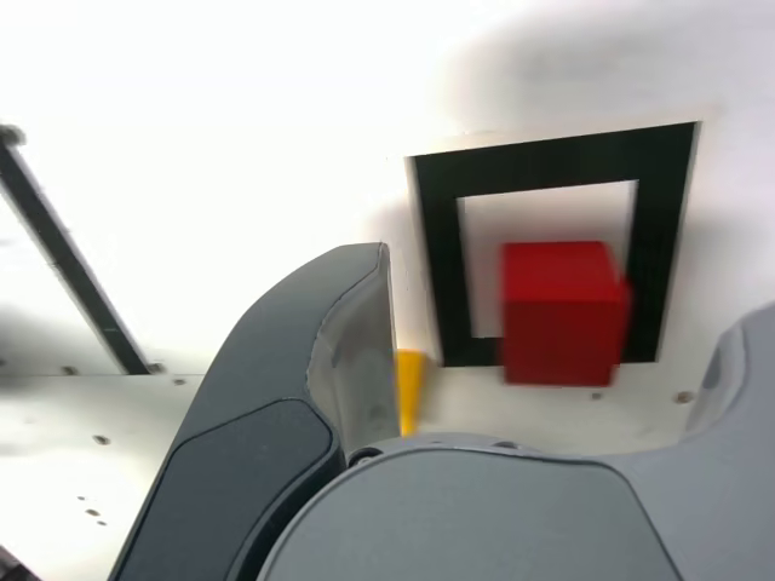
<question>What width must the gripper clear to close on the red cube @ x=566, y=297?</question>
<answer>Looks like 0.040 metres.</answer>
<question>Which is at less depth: the straight black strip @ x=26, y=196 or the red cube @ x=566, y=297?</question>
<answer>The red cube, I think.</answer>
